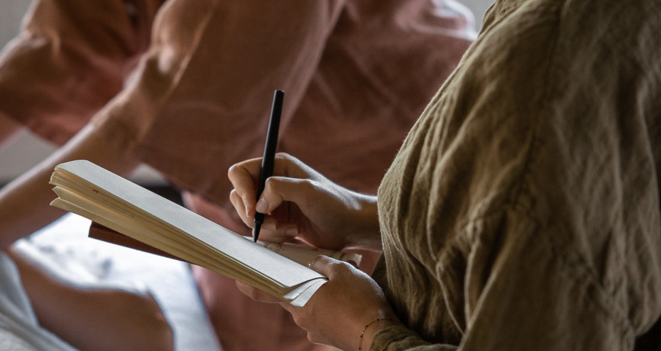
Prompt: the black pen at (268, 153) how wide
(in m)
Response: 0.010 metres

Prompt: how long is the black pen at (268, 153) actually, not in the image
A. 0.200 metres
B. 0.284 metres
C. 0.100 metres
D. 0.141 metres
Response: D

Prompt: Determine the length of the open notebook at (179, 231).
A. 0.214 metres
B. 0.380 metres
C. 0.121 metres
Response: A

